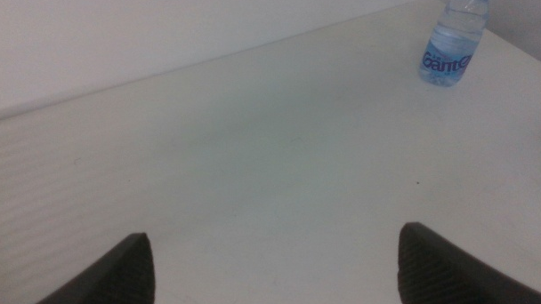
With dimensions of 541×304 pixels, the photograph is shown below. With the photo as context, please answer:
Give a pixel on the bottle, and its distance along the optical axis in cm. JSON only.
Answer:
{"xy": [450, 47], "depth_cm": 56.6}

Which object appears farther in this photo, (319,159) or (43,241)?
(319,159)

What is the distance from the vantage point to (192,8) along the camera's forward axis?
22.90 inches

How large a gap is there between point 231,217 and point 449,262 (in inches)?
15.08

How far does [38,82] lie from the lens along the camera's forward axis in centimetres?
54.0

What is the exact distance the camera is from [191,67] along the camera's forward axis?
0.665m

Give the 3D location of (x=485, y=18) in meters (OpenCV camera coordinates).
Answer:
(0.289, -0.180, 0.548)

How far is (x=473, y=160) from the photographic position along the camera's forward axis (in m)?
0.543

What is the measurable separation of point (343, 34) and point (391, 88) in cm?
16.7

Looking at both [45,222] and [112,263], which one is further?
[45,222]

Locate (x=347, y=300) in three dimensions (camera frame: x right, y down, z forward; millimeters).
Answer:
(76, 146, 397)

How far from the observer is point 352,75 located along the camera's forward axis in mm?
672

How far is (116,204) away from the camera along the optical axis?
46.9cm

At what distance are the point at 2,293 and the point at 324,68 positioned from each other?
0.537m

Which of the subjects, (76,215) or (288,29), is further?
(288,29)

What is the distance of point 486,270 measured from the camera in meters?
0.089

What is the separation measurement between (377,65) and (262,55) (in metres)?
0.197

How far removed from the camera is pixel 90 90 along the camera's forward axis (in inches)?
23.11
